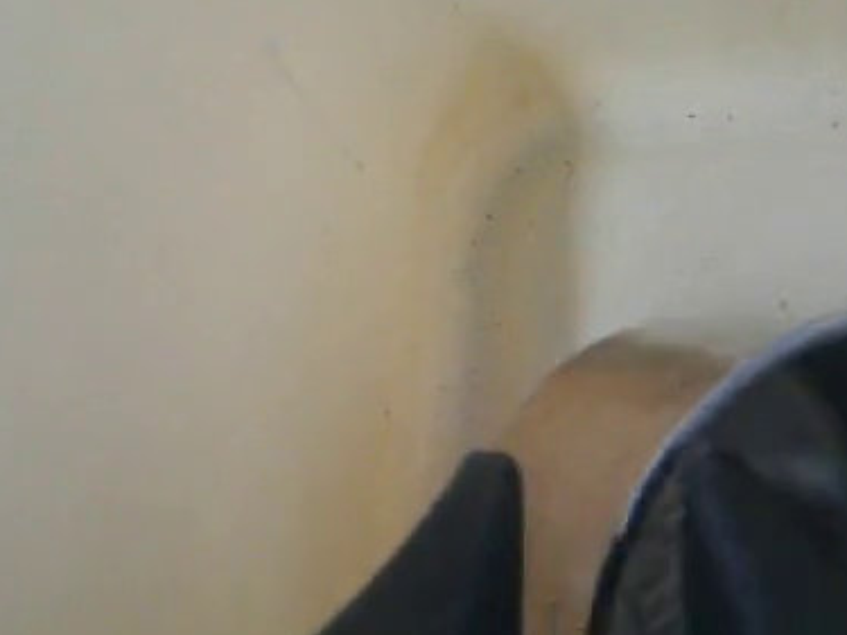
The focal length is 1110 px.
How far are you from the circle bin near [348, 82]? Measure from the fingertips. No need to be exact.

approx 0.13 m

